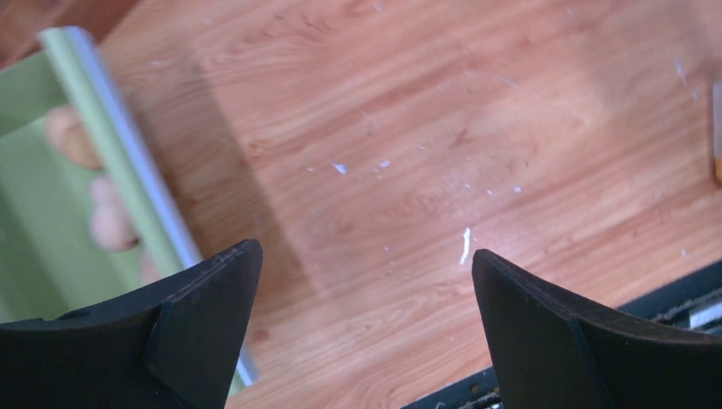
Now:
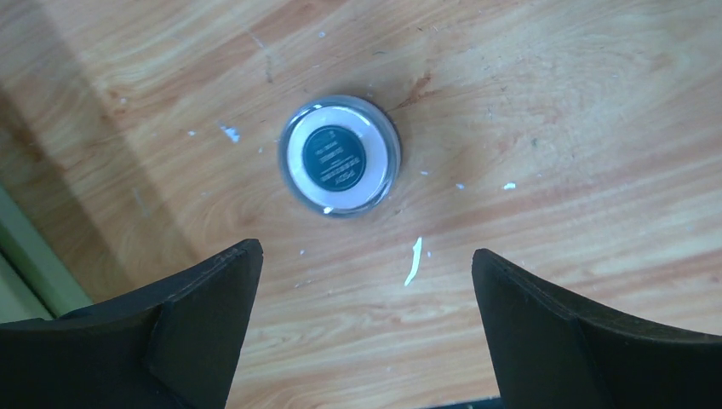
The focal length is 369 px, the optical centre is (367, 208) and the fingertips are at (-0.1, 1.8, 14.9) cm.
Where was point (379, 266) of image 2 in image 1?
[441, 252]
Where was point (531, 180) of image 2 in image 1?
[529, 185]
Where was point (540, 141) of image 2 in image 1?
[529, 163]
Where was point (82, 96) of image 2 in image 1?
[226, 149]
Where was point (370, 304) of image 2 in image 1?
[436, 283]
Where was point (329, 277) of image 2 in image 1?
[405, 266]
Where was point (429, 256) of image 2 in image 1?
[475, 240]
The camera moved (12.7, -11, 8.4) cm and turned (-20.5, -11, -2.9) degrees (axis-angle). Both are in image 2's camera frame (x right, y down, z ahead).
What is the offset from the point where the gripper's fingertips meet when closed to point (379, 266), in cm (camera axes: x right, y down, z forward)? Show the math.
Match in image 1: (441, 252)
Lens distortion: small
Corrected for the turn = (441, 252) rotated by (20.5, 11, 2.9) degrees = (523, 122)
Shift in x = 523 - 379 = 144 px
Pixels from centre = 523 - 367 = 156 px
Depth = (focal length × move right - pixels from centre × move ahead) / shift = (369 × 12.7 - 156 × 8.4) / 144 = (4686.3 - 1310.4) / 144 = 3375.9 / 144 = 23.4 cm
Right of the camera = (x - centre x) × depth / focal length = (379 - 367) × 23.4 / 369 = 0.8 cm
Down from the camera = (y - centre y) × depth / focal length = (266 - 208) × 23.4 / 369 = 3.7 cm
From the fingertips = (right, down, depth) - fingertips = (0.8, 3.7, 23.4) - (-0.1, 1.8, 14.9) = (0.9, 1.9, 8.5) cm
Is that point where the fingertips would close? no
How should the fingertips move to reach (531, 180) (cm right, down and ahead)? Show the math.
Match in image 1: (529, 185)
Lens distortion: small
Corrected for the turn = (529, 185) rotated by (20.5, 11, 2.9) degrees = (650, 44)
Shift in y = 44 - 180 = -136 px
Pixels from centre = 44 - 208 = -164 px
Depth = (focal length × move down - pixels from centre × move ahead) / shift = (369 × (-11) - (-164) × 8.4) / (-136) = (-4059 - (-1377.6)) / (-136) = -2681.4 / (-136) = 19.7 cm
Right of the camera = (x - centre x) × depth / focal length = (531 - 367) × 19.7 / 369 = 8.8 cm
Down from the camera = (y - centre y) × depth / focal length = (180 - 208) × 19.7 / 369 = -1.5 cm
From the fingertips = (right, down, depth) - fingertips = (8.8, -1.5, 19.7) - (-0.1, 1.8, 14.9) = (8.9, -3.3, 4.8) cm
Is that point where the fingertips would close? no
